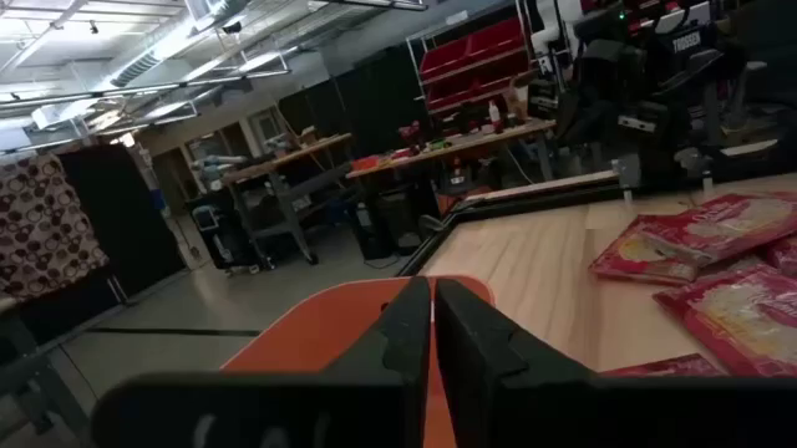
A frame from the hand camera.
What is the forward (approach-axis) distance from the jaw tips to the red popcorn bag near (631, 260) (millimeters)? ~324 millimeters
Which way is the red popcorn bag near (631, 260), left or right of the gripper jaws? Right
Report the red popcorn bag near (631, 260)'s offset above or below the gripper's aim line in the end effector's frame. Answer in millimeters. 137 millimeters down
